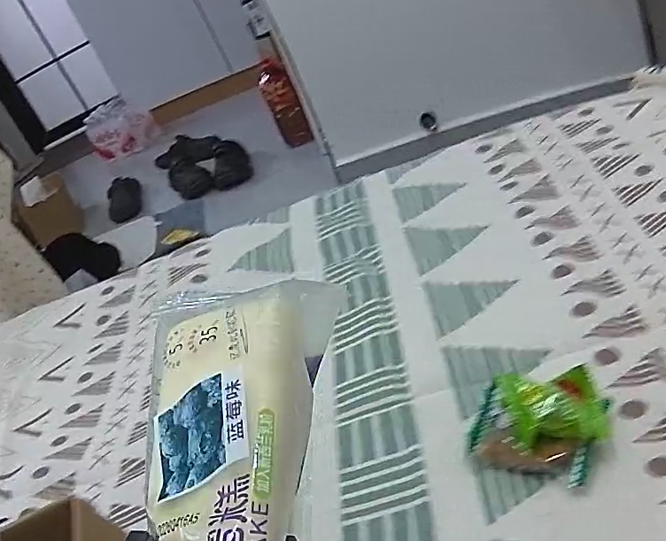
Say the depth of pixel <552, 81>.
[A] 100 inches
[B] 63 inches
[B] 63 inches

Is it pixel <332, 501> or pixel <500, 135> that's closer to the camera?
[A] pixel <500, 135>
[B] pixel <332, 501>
[B] pixel <332, 501>

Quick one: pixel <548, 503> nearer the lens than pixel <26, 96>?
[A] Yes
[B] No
[A] Yes

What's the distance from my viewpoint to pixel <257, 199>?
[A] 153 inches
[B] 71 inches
[B] 71 inches

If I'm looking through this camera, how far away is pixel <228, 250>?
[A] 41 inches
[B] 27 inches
[B] 27 inches

